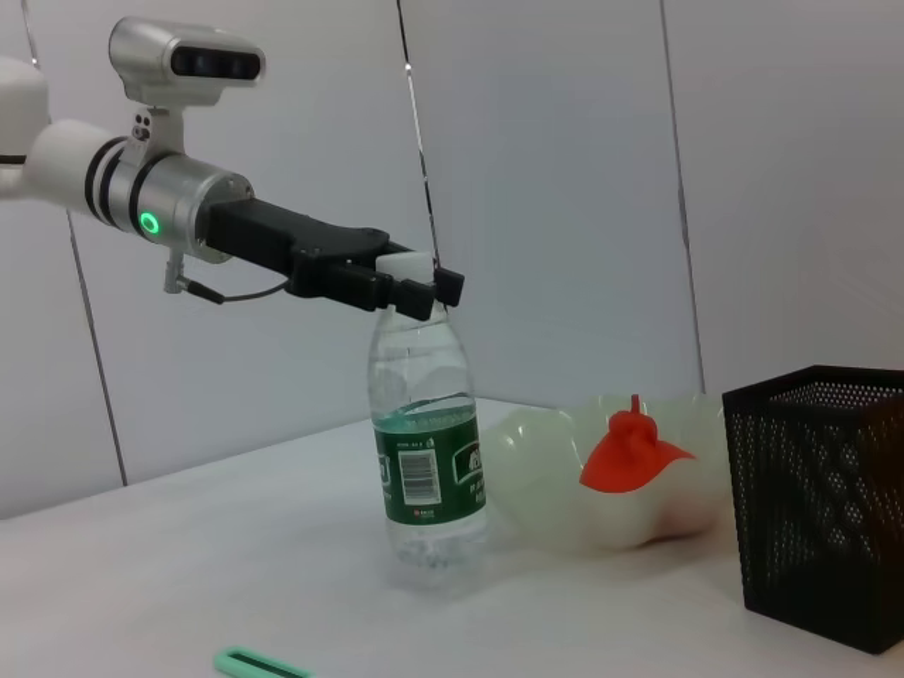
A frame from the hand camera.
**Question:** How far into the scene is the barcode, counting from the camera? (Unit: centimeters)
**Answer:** Approximately 46.5 cm

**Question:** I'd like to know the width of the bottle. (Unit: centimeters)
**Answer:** Approximately 5.6 cm

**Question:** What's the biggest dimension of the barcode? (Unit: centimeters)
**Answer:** Approximately 3.0 cm

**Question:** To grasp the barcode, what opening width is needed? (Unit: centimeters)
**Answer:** Approximately 2.0 cm

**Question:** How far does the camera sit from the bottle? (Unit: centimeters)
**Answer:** Approximately 46.3 cm

